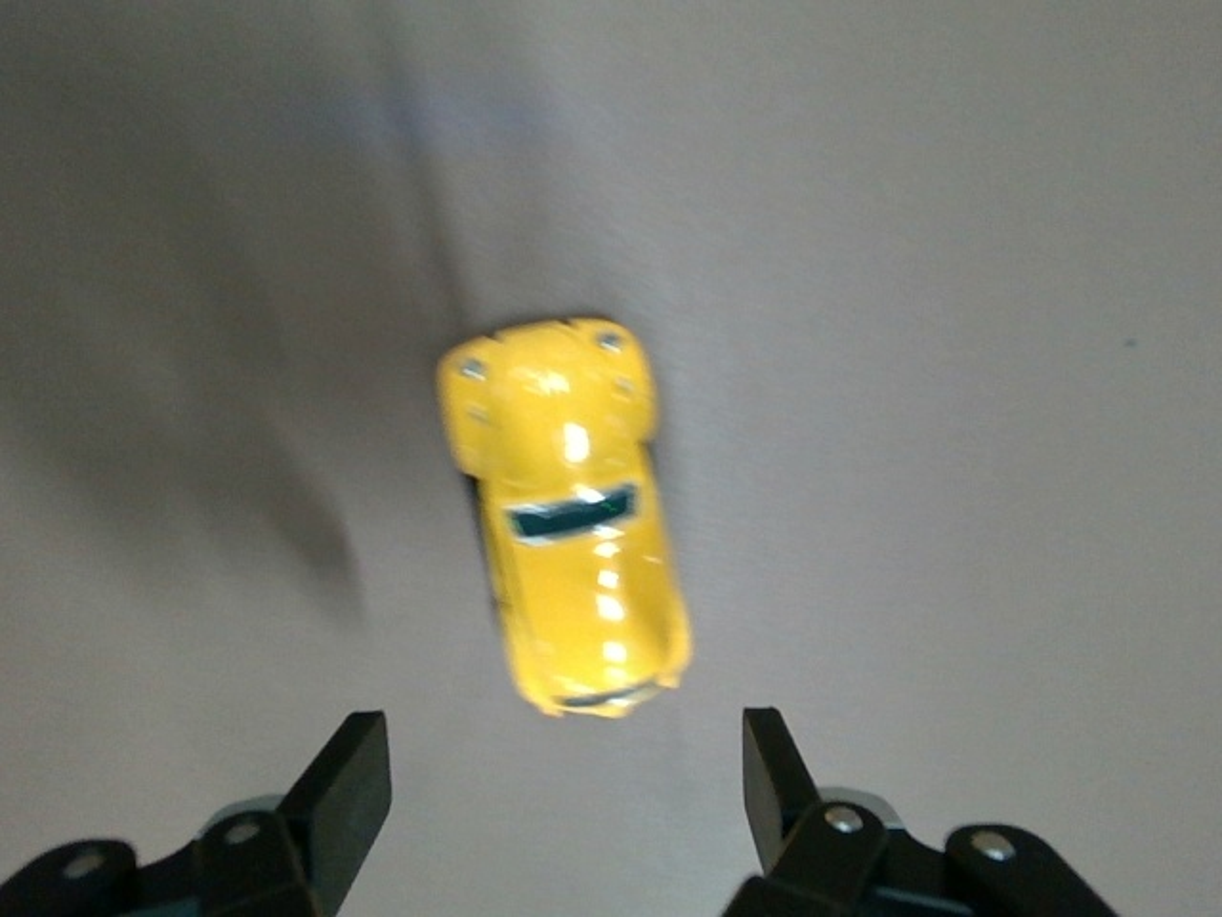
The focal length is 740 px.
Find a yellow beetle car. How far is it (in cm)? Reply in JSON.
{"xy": [548, 405], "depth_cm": 16.0}
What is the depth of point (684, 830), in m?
0.230
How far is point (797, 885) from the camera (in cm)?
8.9
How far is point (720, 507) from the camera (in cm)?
19.8
